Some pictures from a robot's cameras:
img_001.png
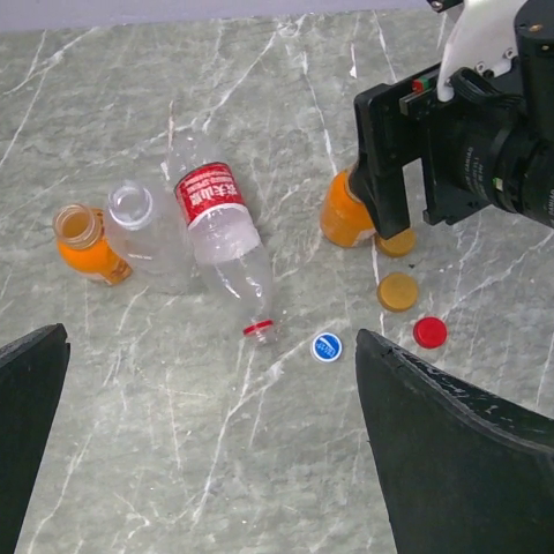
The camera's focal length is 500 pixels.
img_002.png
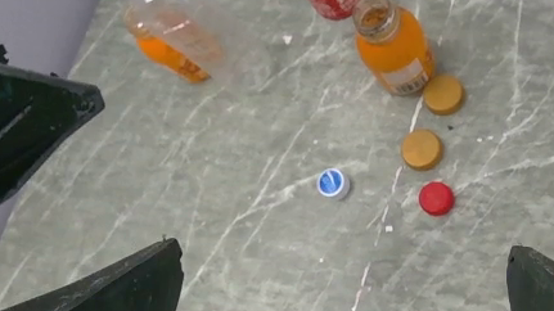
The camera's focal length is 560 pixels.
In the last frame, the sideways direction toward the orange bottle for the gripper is right.
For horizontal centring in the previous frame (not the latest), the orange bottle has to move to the right.
